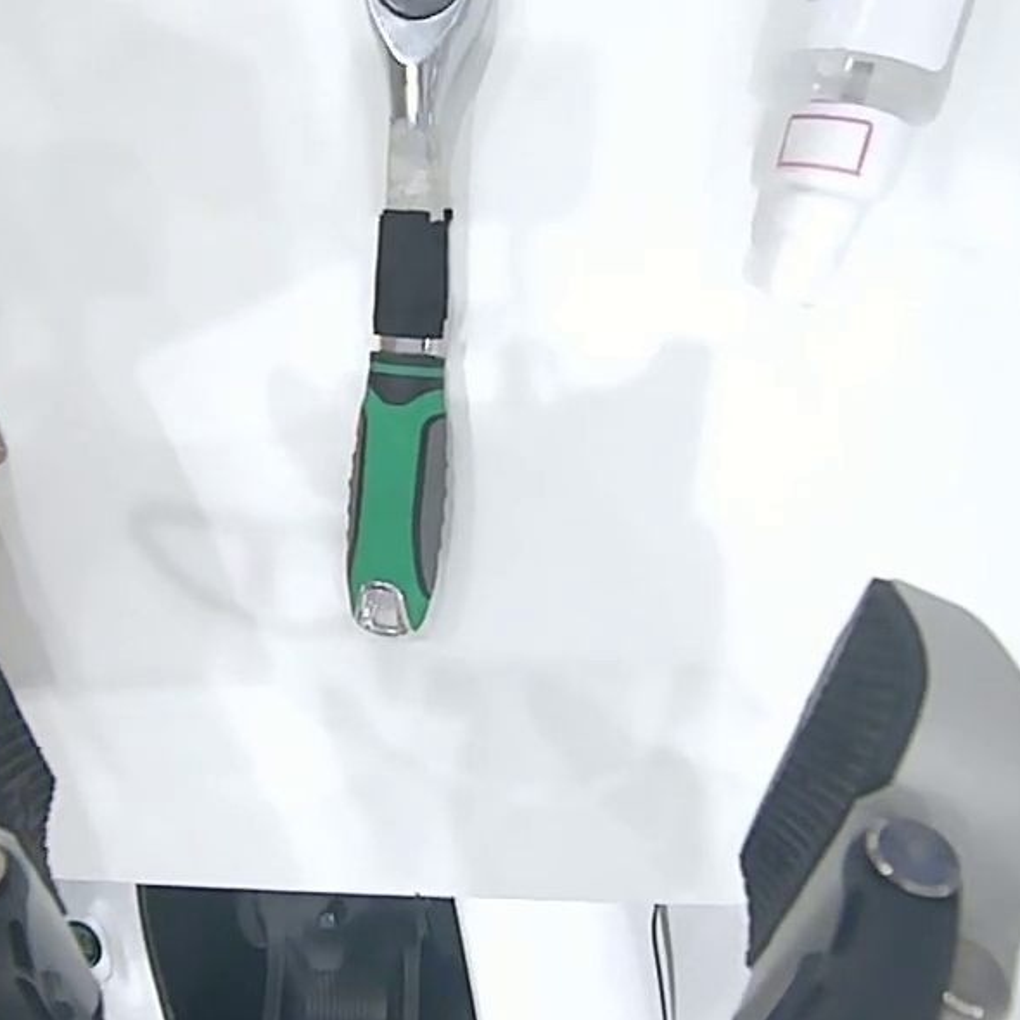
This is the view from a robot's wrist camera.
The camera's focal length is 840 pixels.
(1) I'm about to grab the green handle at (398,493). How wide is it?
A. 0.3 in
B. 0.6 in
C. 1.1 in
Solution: C
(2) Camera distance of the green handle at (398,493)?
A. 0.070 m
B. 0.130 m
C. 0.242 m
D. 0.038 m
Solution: C
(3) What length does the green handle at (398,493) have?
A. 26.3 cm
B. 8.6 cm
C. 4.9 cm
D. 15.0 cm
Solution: B
